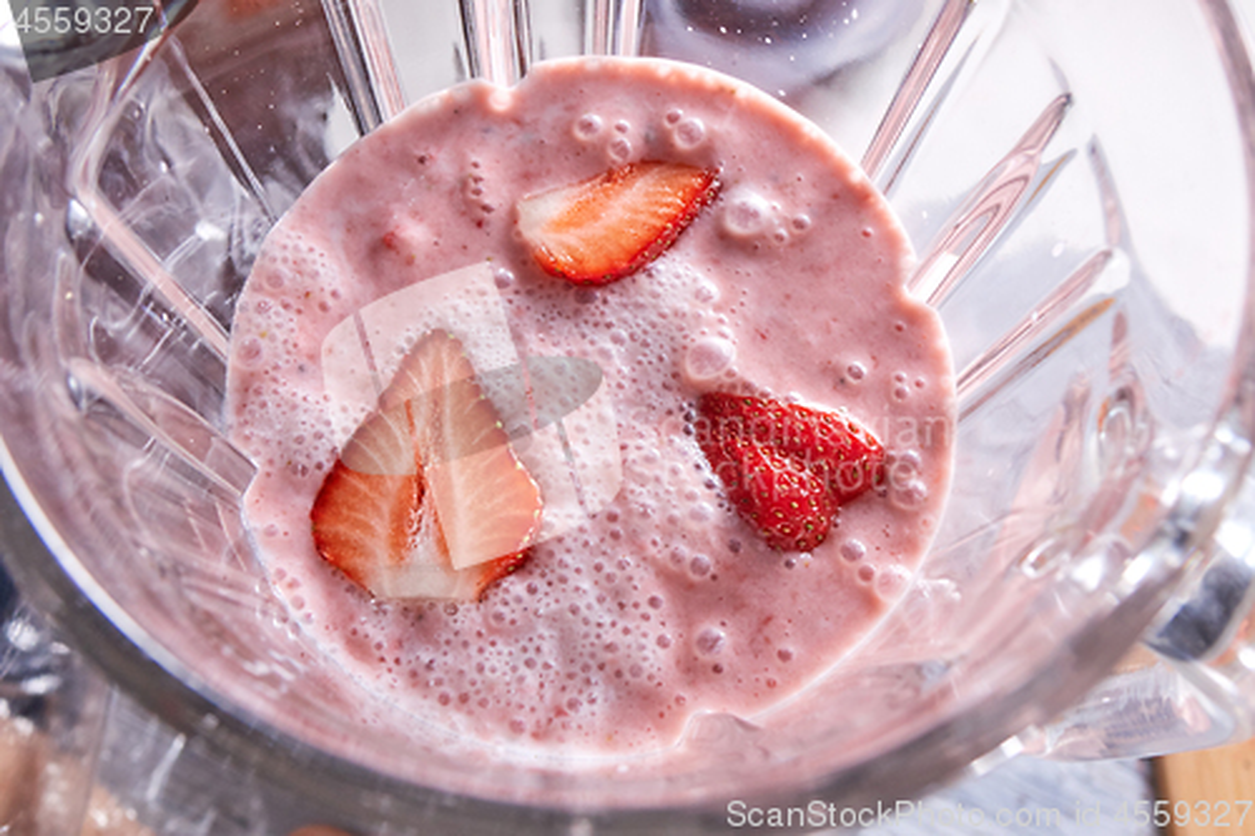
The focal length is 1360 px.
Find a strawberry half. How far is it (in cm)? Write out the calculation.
Position in the image: (427, 488)
Opposite edges: (410, 596), (453, 337)
Apparent size = sqrt((453 - 410)**2 + (596 - 337)**2) = 263 px
True size ~ 3.9 cm
Depth = focal length * true size / apparent size = 1360 * 3.9 / 263 = 20.2 cm
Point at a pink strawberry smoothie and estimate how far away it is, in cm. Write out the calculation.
Position in the image: (656, 352)
Opposite edges: (510, 91), (701, 709)
Apparent size = sqrt((701 - 510)**2 + (709 - 91)**2) = 647 px
True size ~ 10.2 cm
Depth = focal length * true size / apparent size = 1360 * 10.2 / 647 = 21.4 cm
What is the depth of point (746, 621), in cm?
20.6
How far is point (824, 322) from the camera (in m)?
0.216
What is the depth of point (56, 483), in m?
0.169
